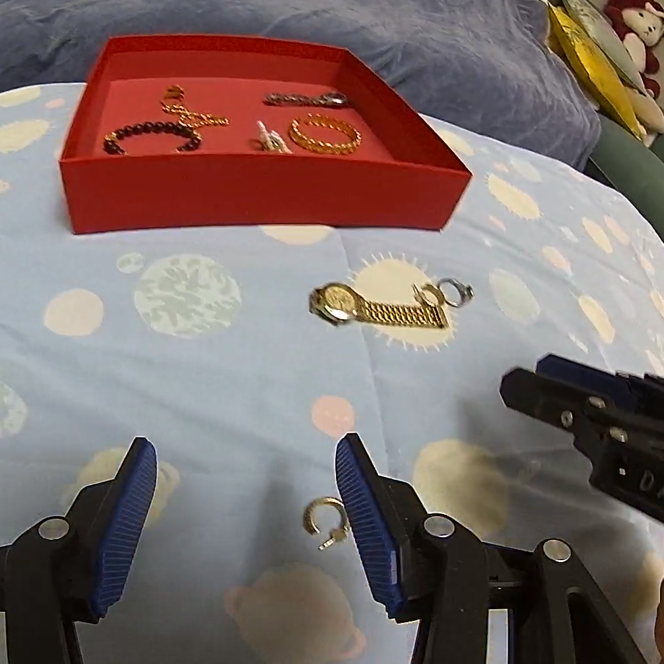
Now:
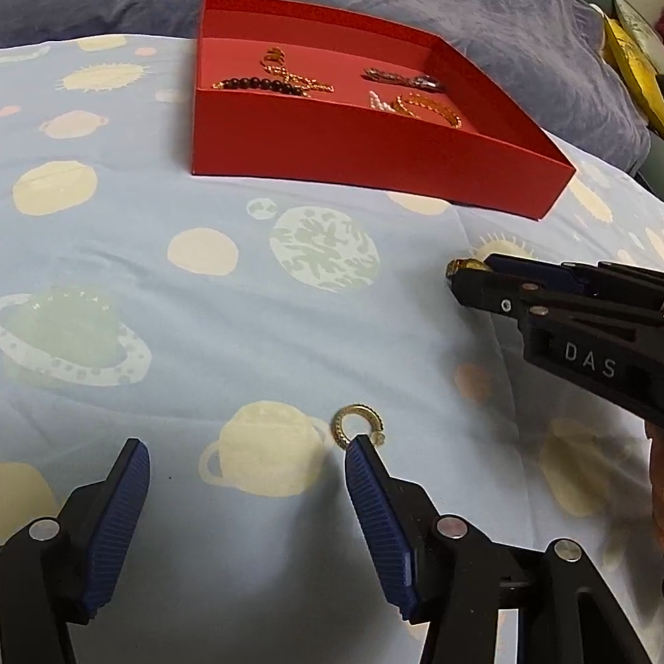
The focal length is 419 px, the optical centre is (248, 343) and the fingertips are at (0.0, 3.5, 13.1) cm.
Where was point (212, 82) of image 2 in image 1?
[104, 135]
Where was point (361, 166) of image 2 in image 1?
[235, 206]
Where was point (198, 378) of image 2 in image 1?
[63, 429]
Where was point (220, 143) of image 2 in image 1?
[94, 205]
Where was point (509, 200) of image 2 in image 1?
[403, 216]
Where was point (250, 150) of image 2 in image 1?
[119, 208]
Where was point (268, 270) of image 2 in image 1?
[129, 324]
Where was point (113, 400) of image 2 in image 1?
out of view
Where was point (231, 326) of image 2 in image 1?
[92, 380]
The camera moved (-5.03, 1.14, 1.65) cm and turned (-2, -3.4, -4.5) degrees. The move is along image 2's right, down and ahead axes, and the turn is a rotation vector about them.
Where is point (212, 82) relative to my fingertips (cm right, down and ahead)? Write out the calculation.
Match in image 1: (104, 135)
Lens distortion: too large to triangulate
Estimated depth ≈ 26.2 cm
Right of the camera ≈ -2.6 cm
Down from the camera ≈ -19.0 cm
From the fingertips = (right, down, depth) - fingertips = (-2.6, -19.0, 26.2) - (0.0, 3.5, 13.1) = (-2.6, -22.5, 13.1) cm
Between the fingers? no
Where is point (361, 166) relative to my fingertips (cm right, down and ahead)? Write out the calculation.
Match in image 1: (235, 206)
Lens distortion: too large to triangulate
Estimated depth ≈ 20.1 cm
Right of the camera ≈ 6.0 cm
Down from the camera ≈ -9.3 cm
From the fingertips = (right, down, depth) - fingertips = (6.0, -9.3, 20.1) - (0.0, 3.5, 13.1) = (6.0, -12.8, 7.0) cm
Between the fingers? no
